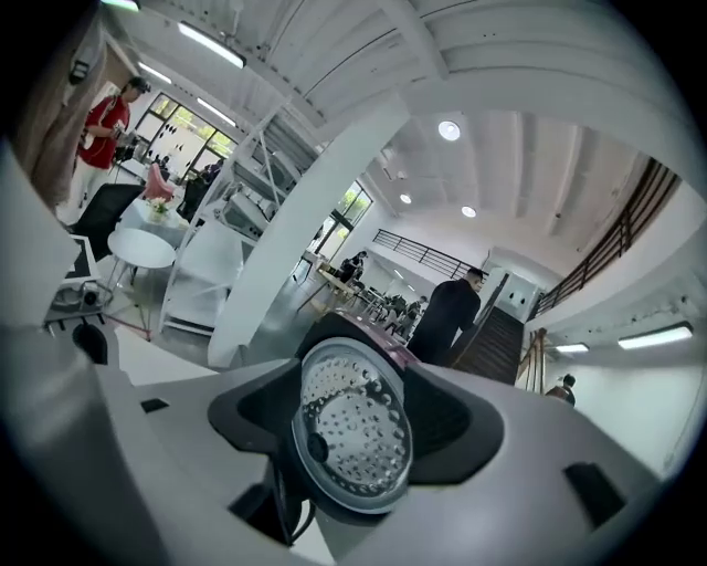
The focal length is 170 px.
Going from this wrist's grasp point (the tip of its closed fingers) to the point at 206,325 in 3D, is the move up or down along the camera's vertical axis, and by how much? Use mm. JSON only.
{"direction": "down", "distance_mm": 346}

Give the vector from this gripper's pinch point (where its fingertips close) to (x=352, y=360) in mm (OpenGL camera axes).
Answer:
(6, -42, -77)

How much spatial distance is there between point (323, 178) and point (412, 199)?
25.034 ft

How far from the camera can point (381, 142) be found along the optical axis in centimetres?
102.3

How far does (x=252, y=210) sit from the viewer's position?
3.440ft

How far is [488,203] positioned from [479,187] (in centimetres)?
80.9

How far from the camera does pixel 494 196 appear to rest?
4384mm

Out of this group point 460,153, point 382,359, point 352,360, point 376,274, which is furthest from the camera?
point 376,274

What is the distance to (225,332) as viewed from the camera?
3.471 ft

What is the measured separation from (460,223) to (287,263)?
7.26 meters

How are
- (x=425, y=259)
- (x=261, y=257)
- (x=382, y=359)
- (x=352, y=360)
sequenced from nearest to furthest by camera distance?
(x=382, y=359)
(x=352, y=360)
(x=261, y=257)
(x=425, y=259)

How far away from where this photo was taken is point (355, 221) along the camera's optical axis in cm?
756.9

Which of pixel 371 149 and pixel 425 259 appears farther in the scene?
pixel 425 259

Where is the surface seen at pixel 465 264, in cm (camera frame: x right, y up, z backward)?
(416.3, 56.1, -549.1)

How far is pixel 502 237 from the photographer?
4.84 m

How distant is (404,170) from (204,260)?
7.20 metres

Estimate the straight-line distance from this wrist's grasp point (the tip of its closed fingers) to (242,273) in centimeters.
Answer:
120.4

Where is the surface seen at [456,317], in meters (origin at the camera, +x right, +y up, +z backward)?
(0.923, -0.340, -1.330)

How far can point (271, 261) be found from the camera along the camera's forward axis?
1040 millimetres

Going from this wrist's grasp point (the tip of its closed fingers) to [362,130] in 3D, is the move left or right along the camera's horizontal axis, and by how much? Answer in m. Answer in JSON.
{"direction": "right", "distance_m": 0.072}

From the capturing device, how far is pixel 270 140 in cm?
122.4

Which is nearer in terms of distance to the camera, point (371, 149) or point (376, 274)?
point (371, 149)

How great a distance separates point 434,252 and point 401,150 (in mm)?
4101

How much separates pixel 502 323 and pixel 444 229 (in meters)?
4.30

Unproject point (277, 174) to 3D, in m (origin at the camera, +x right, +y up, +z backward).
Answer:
(-0.555, 0.774, -1.034)

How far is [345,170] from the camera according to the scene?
1.01 metres

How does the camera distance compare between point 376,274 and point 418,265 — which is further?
point 376,274
